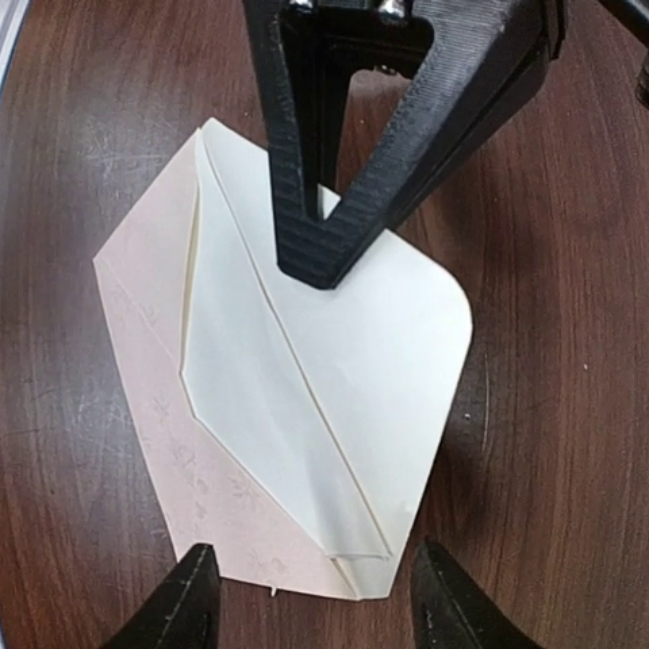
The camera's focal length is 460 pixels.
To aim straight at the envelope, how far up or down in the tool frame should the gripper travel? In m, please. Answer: 0.019 up
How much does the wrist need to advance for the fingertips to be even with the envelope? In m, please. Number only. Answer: 0.039
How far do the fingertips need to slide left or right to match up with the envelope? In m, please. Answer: 0.006 left
